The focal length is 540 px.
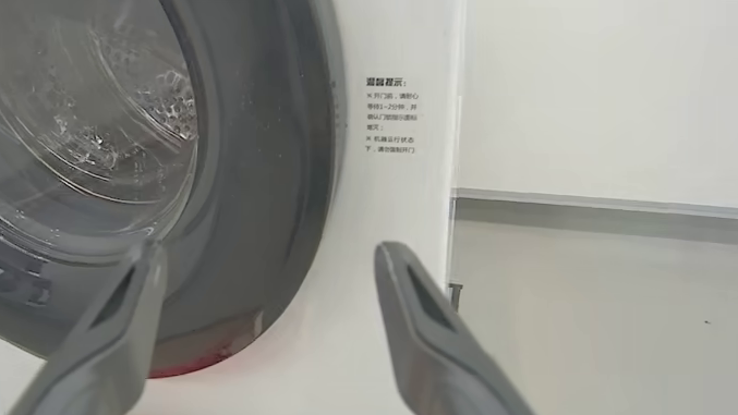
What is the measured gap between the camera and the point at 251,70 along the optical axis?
296mm

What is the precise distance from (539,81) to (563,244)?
26.3cm

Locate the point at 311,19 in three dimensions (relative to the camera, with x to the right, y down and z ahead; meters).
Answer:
(-0.030, -0.095, 0.279)

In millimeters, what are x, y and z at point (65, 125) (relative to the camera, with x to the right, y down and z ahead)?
(-234, -66, 387)

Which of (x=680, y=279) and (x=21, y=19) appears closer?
(x=21, y=19)

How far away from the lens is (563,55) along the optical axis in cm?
83.4

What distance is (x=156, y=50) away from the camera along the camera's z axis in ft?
1.10

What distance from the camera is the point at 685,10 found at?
792mm

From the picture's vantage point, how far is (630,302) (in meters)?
0.81

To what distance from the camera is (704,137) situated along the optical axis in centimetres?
85.7

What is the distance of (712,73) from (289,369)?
717 millimetres

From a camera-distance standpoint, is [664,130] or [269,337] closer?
[269,337]

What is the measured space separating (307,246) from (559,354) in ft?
1.66

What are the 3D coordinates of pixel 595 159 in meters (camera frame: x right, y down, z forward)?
(0.327, -0.068, 0.889)

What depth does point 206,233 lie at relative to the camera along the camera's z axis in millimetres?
331

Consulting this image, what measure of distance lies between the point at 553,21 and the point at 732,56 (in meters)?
0.23

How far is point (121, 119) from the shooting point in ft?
1.22

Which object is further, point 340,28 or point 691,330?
point 691,330

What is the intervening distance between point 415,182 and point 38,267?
303 mm

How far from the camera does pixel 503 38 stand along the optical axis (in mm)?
834

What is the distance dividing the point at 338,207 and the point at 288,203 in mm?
42
